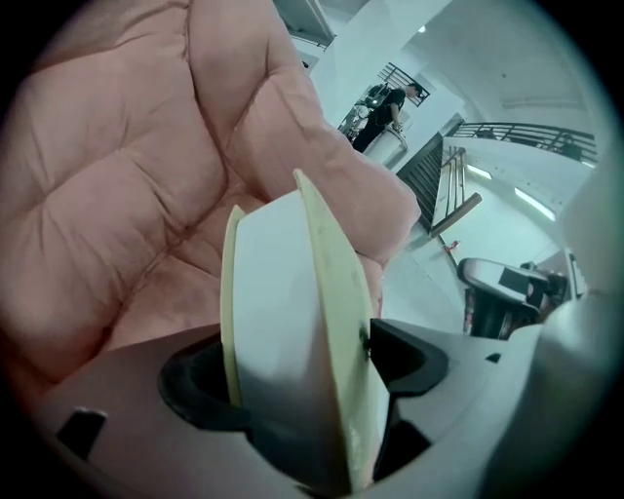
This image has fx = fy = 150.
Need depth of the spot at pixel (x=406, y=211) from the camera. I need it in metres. It's about 0.258m away.
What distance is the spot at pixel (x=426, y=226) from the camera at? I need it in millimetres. About 2522mm from the camera.
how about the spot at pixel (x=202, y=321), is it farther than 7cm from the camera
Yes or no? yes
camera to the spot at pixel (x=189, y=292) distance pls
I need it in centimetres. That's 15.4cm.
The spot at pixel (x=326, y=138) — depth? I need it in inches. Looks like 7.7in.
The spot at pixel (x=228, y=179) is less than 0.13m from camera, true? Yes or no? no
